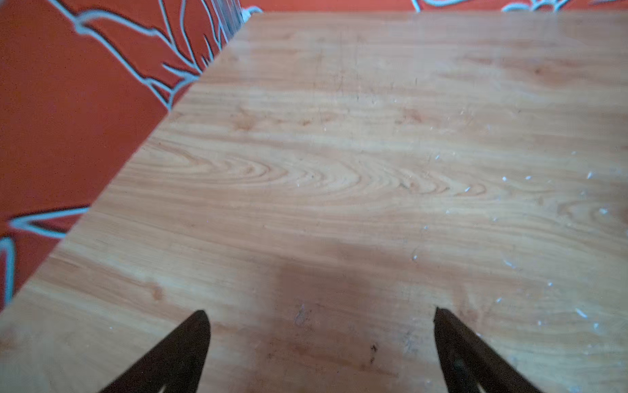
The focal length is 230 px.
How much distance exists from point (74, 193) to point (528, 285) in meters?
0.418

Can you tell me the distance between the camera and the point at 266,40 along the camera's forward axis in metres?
0.363

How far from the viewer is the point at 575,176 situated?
179 mm

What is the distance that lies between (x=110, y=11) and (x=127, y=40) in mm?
27

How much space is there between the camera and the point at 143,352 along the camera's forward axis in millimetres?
153

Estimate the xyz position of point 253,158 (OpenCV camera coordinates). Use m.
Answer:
(-0.060, -0.036, 0.232)

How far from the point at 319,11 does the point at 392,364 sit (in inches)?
18.73

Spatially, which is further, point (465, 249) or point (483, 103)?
point (483, 103)

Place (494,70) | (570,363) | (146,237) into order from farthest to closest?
1. (494,70)
2. (146,237)
3. (570,363)

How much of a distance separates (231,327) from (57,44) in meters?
0.302

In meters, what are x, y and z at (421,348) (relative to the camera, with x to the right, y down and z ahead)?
(0.063, 0.083, 0.135)

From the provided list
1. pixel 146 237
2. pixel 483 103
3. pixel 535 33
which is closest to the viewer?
pixel 146 237

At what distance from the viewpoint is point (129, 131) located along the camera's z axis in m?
0.303

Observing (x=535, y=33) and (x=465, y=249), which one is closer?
(x=465, y=249)

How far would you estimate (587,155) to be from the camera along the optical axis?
0.188 meters

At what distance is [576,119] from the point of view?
0.685 ft

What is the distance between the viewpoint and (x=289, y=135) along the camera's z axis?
24.3 centimetres

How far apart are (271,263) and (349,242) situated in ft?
0.196

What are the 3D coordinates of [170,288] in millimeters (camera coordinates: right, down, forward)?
(-105, 63, 173)

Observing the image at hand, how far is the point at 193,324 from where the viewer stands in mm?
86

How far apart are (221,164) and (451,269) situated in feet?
0.709

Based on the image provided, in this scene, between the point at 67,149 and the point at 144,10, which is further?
the point at 144,10

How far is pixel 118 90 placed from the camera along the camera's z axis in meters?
0.283
